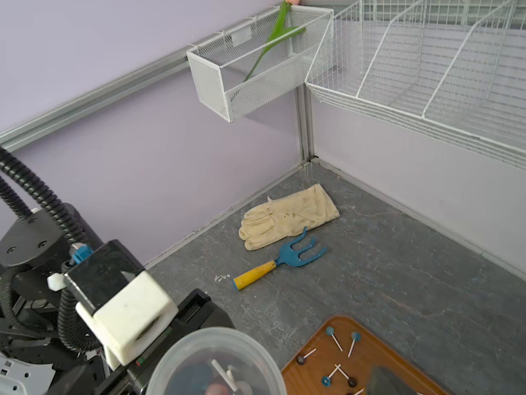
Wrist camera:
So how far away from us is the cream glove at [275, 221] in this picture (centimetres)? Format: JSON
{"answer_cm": 74}

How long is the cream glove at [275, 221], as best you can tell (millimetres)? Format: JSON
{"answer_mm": 246}

